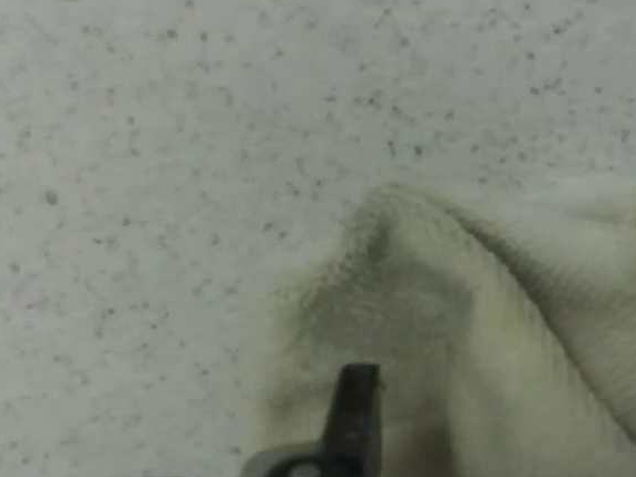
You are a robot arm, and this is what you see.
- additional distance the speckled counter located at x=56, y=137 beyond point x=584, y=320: 26 millimetres
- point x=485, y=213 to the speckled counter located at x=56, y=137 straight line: 94 millimetres
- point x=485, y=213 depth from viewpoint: 169 millimetres
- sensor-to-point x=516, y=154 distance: 184 millimetres
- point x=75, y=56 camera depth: 186 millimetres
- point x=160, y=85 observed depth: 186 millimetres
